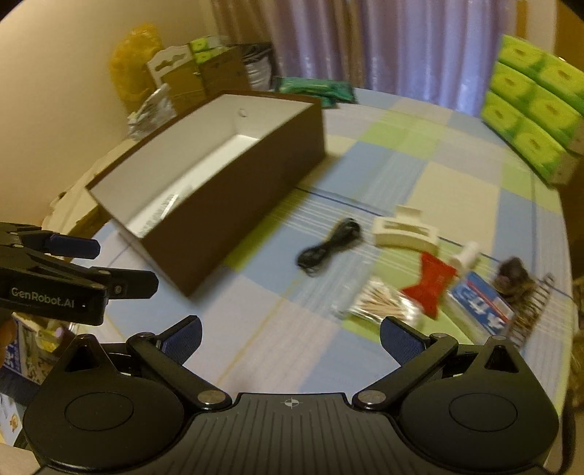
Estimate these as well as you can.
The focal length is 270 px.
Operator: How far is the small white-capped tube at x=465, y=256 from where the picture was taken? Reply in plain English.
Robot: That's 11.1 inches.
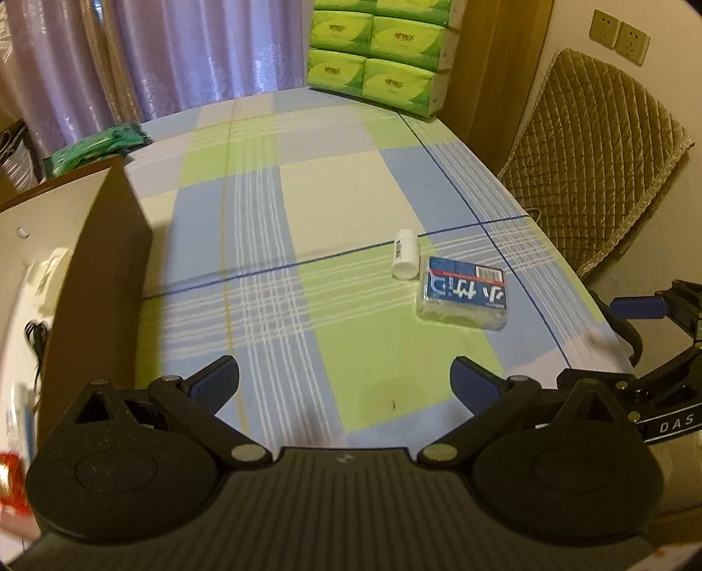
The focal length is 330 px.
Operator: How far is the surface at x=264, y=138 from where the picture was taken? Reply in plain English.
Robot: That's 18.5 inches.
